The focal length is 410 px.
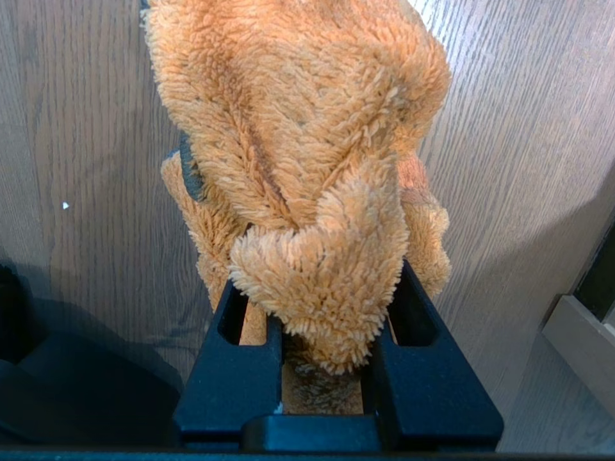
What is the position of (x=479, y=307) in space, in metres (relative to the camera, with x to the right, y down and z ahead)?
(0.212, 0.095, 0.523)

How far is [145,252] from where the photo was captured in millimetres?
461

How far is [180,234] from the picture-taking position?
0.454 meters

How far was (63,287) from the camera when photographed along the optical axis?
0.476m

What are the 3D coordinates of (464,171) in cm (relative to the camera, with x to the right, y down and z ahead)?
(16.5, -6.3, 44.7)

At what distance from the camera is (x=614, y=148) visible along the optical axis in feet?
1.490

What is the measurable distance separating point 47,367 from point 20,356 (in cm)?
12.3

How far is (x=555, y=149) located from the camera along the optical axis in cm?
44.8

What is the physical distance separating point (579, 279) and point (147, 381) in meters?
0.533

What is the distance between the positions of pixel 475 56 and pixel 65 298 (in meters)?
0.526

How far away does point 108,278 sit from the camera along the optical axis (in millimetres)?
473

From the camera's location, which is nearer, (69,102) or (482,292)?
(69,102)

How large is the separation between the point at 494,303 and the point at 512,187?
0.152 m

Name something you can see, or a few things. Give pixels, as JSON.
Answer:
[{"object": "cloth", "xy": [298, 140]}]

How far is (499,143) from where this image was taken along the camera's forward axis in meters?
0.438

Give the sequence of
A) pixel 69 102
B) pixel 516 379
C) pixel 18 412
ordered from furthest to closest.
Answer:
pixel 516 379 > pixel 69 102 > pixel 18 412

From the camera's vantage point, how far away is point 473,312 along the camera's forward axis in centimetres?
52.6

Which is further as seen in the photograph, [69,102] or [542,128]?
[542,128]
